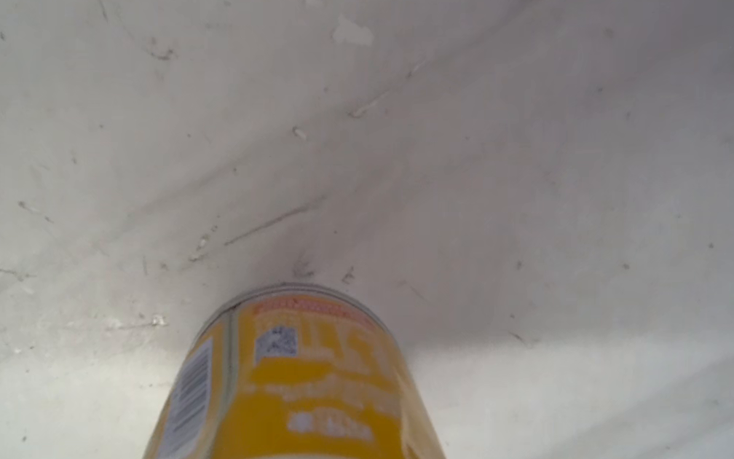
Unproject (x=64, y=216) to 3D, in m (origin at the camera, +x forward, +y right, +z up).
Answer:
(0.116, -0.078, 0.003)

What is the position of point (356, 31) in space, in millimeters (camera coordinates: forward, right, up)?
(118, -3, 44)

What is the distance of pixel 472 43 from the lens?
124mm

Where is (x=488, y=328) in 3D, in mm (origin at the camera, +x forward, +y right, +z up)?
(144, 33, -26)

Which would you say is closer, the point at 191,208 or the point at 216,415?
the point at 216,415

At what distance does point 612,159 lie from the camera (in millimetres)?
137

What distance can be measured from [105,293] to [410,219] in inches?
3.29

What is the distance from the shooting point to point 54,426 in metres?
0.130

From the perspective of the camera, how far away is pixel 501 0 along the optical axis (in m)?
0.123

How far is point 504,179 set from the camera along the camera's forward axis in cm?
13.4

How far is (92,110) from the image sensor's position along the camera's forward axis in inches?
4.38

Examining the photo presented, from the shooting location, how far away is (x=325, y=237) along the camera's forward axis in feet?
0.425

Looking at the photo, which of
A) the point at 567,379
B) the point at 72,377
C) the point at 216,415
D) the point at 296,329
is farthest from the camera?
the point at 567,379

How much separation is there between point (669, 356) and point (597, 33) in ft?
0.289

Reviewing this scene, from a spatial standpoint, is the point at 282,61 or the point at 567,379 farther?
the point at 567,379

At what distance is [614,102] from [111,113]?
12.4cm

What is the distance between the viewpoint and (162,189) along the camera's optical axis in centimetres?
11.9

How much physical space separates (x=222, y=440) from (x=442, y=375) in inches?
3.29

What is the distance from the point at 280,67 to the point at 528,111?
0.062 meters

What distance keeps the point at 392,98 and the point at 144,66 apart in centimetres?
6.0

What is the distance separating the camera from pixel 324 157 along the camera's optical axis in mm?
124

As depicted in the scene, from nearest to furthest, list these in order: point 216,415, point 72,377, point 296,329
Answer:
point 216,415, point 296,329, point 72,377

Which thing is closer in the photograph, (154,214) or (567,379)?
(154,214)
